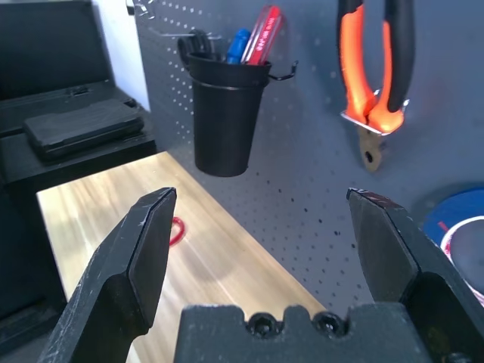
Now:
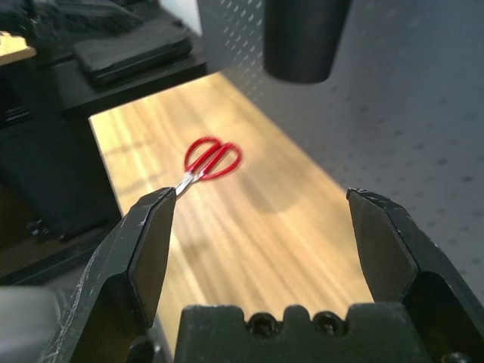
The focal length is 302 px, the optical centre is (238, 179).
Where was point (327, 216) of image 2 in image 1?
[259, 282]
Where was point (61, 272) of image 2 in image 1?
out of view
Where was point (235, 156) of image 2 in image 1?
[179, 229]
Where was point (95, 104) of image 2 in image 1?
[42, 177]
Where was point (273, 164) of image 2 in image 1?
[212, 235]
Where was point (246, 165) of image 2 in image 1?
[188, 237]
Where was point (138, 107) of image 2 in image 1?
[87, 182]
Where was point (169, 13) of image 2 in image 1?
[123, 93]
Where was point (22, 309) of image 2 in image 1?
out of view
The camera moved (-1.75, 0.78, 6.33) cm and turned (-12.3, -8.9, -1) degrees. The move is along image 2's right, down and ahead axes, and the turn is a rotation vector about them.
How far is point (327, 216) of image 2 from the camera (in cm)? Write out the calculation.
Same point in image 1: (259, 282)
Lens distortion: small
Without the rotation = (259, 282) rotated by (12.3, 8.9, 1) degrees = (304, 216)
Parallax in x = 304 - 327 = -23 px
Pixels from centre = 304 - 238 = 66 px
Depth = (focal length * move right - pixels from centre * move ahead) / parallax = (302 * (-1.75) - 66 * 6.33) / (-23) = (-528.5 - 417.78) / (-23) = -946.28 / (-23) = 41.1 cm
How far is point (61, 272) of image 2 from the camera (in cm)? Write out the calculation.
Same point in image 1: out of view, so can't triangulate
Depth by eye ~ 100.1 cm
